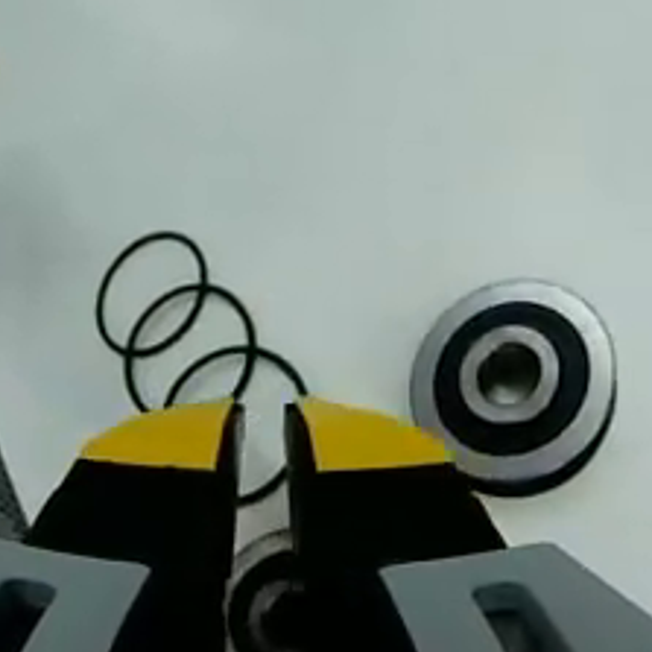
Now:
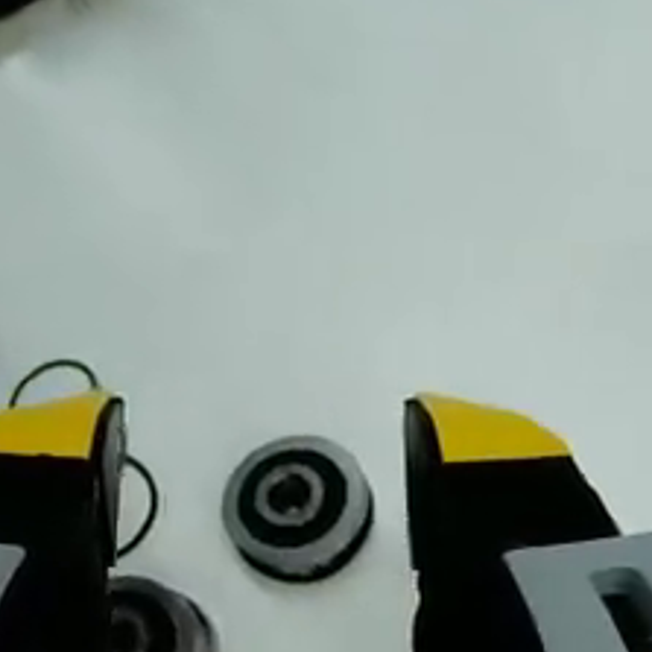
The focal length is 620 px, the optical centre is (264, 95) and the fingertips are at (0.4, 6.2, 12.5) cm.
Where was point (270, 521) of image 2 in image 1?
[482, 418]
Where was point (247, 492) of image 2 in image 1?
[445, 374]
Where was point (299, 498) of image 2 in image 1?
[524, 376]
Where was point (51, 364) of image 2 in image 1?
[145, 239]
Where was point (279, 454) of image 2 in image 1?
[486, 312]
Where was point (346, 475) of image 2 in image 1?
[586, 331]
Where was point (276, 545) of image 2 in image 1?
[491, 452]
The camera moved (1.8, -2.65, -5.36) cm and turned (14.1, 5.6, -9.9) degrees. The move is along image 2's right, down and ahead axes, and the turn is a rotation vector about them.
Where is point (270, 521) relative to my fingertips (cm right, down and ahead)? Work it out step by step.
In image 1: (482, 418)
Lens distortion: too large to triangulate
Estimated depth ≈ 13.8 cm
Right of the camera ≈ 0.1 cm
Down from the camera ≈ 11.5 cm
From the fingertips = (right, down, depth) − fingertips = (0.1, 11.5, 13.8) − (0.4, 6.2, 12.5) = (-0.3, 5.3, 1.3) cm
Between the fingers? no
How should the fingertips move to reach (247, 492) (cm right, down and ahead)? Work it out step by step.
In image 1: (445, 374)
Lens distortion: too large to triangulate
Estimated depth ≈ 14.8 cm
Right of the camera ≈ -0.5 cm
Down from the camera ≈ 11.1 cm
From the fingertips = (right, down, depth) − fingertips = (-0.5, 11.1, 14.8) − (0.4, 6.2, 12.5) = (-0.9, 4.9, 2.3) cm
Between the fingers? no
